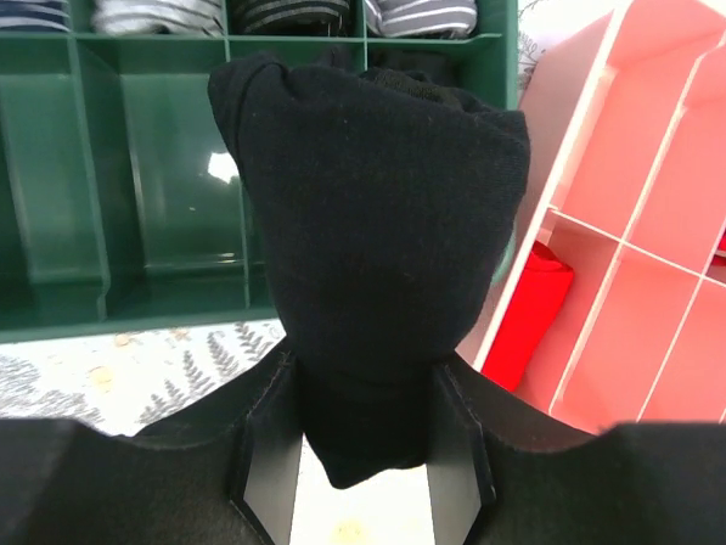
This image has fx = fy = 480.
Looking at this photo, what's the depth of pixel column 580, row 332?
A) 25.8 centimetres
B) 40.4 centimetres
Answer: A
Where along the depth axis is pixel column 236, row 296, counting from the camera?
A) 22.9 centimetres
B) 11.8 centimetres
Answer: A
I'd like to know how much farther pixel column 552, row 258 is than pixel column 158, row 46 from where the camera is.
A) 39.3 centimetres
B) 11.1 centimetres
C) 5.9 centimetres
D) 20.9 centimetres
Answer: C
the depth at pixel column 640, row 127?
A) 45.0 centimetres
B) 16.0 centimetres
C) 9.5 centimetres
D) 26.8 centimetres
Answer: D
